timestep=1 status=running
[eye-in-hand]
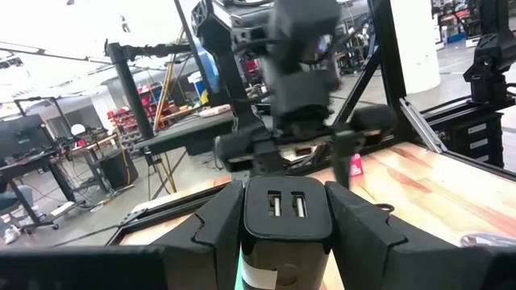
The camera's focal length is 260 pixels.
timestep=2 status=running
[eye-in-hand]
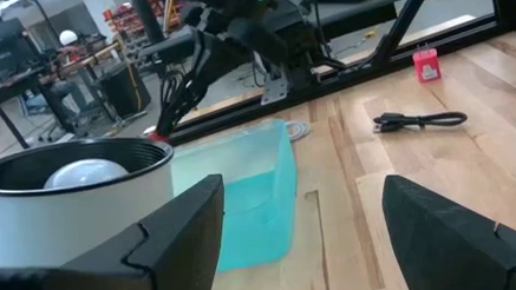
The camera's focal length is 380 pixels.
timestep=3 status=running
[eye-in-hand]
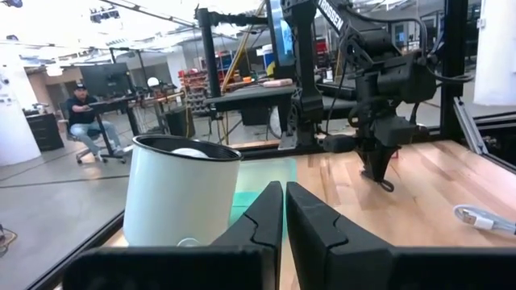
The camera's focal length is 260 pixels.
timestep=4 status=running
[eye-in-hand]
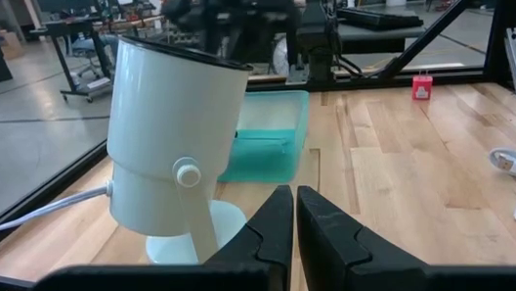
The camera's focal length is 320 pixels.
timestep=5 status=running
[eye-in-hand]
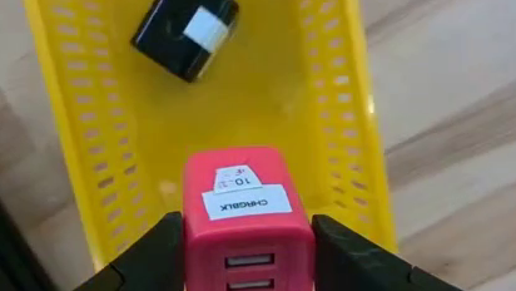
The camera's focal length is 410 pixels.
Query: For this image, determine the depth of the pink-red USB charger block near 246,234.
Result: About 0.3ft.
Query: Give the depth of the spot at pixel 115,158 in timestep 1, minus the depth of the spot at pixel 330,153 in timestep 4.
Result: 9.3ft.
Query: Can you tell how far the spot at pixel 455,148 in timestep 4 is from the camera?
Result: About 1.5ft.
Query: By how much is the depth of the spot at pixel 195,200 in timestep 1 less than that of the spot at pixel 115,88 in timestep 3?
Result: 9.2ft.
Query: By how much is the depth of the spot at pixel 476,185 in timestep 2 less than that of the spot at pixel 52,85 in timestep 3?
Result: 12.4ft.
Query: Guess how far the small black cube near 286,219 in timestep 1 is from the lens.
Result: About 0.3ft.
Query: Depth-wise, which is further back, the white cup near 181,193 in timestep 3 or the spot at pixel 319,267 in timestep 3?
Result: The white cup near 181,193 in timestep 3.
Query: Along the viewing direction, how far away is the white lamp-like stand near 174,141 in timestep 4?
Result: About 0.8ft.
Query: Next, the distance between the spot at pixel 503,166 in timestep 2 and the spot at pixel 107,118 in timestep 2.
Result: About 12.4ft.
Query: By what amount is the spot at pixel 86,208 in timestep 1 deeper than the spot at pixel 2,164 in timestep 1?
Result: About 1.6ft.
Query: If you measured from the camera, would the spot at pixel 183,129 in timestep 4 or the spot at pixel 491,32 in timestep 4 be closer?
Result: The spot at pixel 183,129 in timestep 4.
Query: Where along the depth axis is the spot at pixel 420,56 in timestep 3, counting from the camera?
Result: About 1.3ft.
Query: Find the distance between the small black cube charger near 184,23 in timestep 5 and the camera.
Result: About 0.7ft.
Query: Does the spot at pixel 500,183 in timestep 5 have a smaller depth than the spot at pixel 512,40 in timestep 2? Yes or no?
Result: Yes.
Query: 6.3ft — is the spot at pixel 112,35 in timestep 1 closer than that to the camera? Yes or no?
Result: No.
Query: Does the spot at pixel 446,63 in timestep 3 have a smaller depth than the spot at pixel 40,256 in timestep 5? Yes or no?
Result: No.
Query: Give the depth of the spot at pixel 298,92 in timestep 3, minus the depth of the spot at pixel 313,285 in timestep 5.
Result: 1.9ft.
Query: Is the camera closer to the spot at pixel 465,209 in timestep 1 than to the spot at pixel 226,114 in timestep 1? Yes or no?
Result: Yes.
